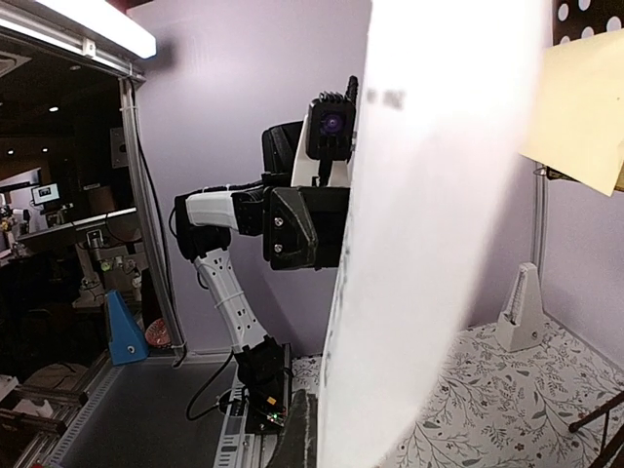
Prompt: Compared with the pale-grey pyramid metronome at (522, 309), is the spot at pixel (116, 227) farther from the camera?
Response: Yes.

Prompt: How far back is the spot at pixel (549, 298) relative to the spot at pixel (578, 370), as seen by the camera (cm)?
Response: 25.3 centimetres.

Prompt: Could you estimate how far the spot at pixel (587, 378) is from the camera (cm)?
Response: 48.4 centimetres.

